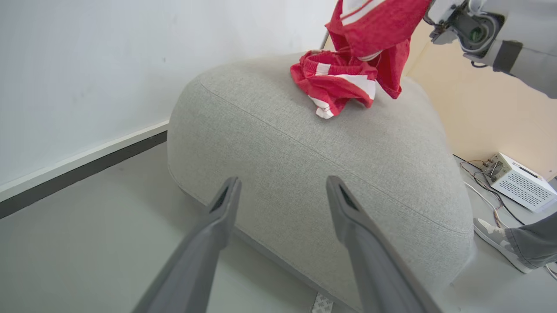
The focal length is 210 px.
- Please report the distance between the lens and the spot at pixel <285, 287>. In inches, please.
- 18.4 inches
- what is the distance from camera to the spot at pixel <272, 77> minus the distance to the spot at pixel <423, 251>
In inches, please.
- 4.2 inches
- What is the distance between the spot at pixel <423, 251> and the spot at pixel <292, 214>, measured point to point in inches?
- 7.4 inches
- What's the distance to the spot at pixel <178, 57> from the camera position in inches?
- 21.8 inches
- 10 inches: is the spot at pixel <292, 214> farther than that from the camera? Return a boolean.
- true
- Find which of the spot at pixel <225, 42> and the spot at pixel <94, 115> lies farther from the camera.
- the spot at pixel <225, 42>
